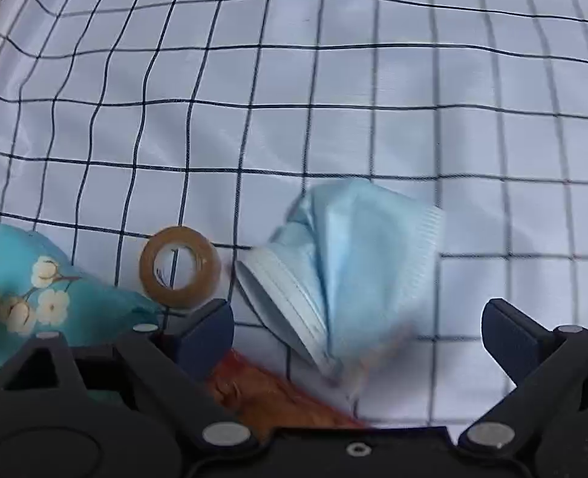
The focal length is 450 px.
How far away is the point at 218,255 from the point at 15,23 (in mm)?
226

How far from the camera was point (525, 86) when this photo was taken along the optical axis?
0.212 metres

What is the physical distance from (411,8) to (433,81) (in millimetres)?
57

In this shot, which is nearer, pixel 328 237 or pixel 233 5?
pixel 328 237

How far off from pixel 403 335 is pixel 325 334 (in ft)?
0.126

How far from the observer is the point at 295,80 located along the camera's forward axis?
241 millimetres

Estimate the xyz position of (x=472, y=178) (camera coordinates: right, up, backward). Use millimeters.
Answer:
(86, 29, -206)

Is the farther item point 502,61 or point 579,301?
point 502,61

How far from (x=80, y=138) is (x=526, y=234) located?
0.844 feet

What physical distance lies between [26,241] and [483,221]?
22.9 centimetres

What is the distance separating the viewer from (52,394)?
0.233 ft

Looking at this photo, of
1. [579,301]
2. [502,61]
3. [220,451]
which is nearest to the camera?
[220,451]

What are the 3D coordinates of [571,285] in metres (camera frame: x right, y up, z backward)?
(0.128, -0.025, -0.182)

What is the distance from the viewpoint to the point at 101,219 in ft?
0.803

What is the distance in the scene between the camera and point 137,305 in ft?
0.651

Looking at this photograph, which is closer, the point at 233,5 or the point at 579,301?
the point at 579,301

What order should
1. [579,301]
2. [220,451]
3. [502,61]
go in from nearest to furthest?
[220,451] < [579,301] < [502,61]

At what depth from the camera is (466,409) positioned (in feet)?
0.594

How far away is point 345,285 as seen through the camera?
0.184 metres

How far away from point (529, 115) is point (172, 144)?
0.642 ft

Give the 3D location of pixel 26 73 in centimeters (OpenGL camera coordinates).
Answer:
(-19.3, 10.9, -26.4)

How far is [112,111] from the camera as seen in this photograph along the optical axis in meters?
0.253

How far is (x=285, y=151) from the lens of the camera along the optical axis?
0.766 feet
